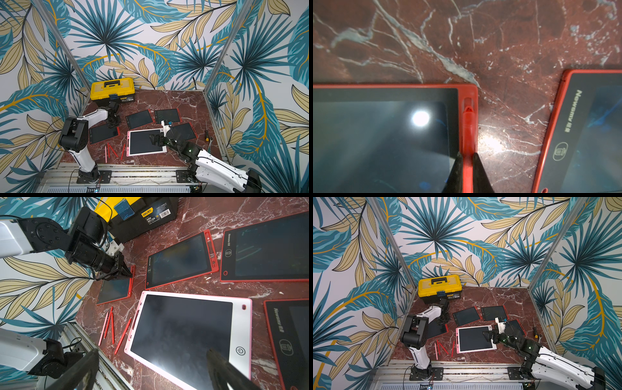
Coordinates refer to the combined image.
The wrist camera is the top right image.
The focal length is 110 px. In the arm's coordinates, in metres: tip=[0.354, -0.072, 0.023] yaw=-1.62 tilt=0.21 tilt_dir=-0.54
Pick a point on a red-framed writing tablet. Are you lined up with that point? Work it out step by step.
Red-framed writing tablet: at (379, 142)
Where the gripper would land: (467, 157)
Gap right in the picture: about -0.073 m
Gap up in the picture: about 0.015 m
Picture right, in the arm's axes = (cos(yaw), sin(yaw)) = (cos(-1.62), sin(-1.62)) = (-0.049, -0.999)
Picture up, in the arm's axes = (-sin(yaw), cos(yaw)) = (0.999, -0.049)
Move = gap right * picture right + gap up * picture up = -0.073 * (-0.049, -0.999) + 0.015 * (0.999, -0.049) = (0.019, 0.072) m
Goal = tip + move = (0.354, -0.072) + (0.019, 0.072) = (0.373, 0.000) m
Distance to move = sqrt(0.019^2 + 0.072^2) = 0.074 m
Lined up (within 0.02 m)? 0.074 >= 0.02, so no
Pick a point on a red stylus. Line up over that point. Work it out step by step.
Red stylus: at (468, 132)
Where the gripper would land: (467, 157)
Gap right in the picture: about 0.001 m
Gap up in the picture: about 0.025 m
Picture right, in the arm's axes = (cos(yaw), sin(yaw)) = (cos(-1.62), sin(-1.62)) = (-0.049, -0.999)
Picture up, in the arm's axes = (-sin(yaw), cos(yaw)) = (0.999, -0.049)
Move = gap right * picture right + gap up * picture up = 0.001 * (-0.049, -0.999) + 0.025 * (0.999, -0.049) = (0.025, -0.002) m
Goal = tip + move = (0.354, -0.072) + (0.025, -0.002) = (0.379, -0.074) m
Distance to move = sqrt(0.025^2 + (-0.002)^2) = 0.025 m
Lined up to begin with (within 0.02 m)? 0.025 >= 0.02, so no
